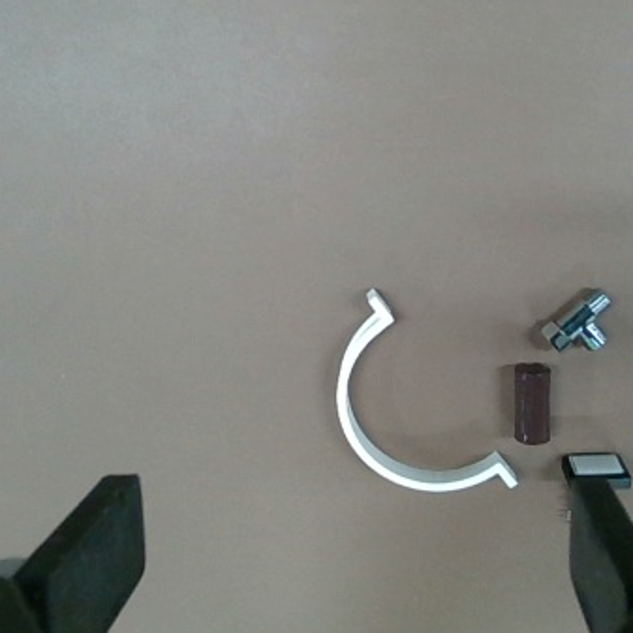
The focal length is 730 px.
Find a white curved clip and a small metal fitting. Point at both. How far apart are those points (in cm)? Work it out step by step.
White curved clip: at (419, 479), depth ~ 60.6 cm
Small metal fitting: at (573, 325), depth ~ 58.4 cm
Offset in the image plane ~ 17.9 cm
Depth offset = 60.6 - 58.4 = 2.2 cm
Distance = sqrt(offset in the image plane**2 + depth offset**2) = sqrt(17.9**2 + 2.2**2) = 18.0 cm
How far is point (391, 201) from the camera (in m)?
0.585
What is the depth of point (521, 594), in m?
0.639
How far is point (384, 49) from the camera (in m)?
0.567
